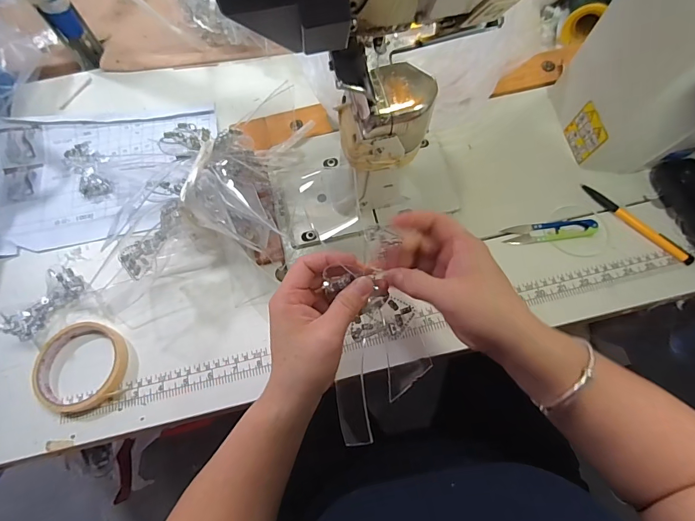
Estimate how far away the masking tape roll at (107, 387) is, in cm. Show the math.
Edge pixels: (33, 367), (128, 367)
True size ≈ 10.0 cm
Size in pixels = 128 − 33 = 95 px
Focal length ≈ 400 px
Distance from the camera = focal length × true size / size in pixels = 400 × 10.0 / 95 = 42.1 cm
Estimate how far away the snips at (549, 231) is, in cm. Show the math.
Edge pixels: (502, 235), (598, 222)
True size ≈ 11.2 cm
Size in pixels = √((598 − 502)² + (235 − 222)²) = 97 px
Distance from the camera = focal length × true size / size in pixels = 400 × 11.2 / 97 = 46.2 cm
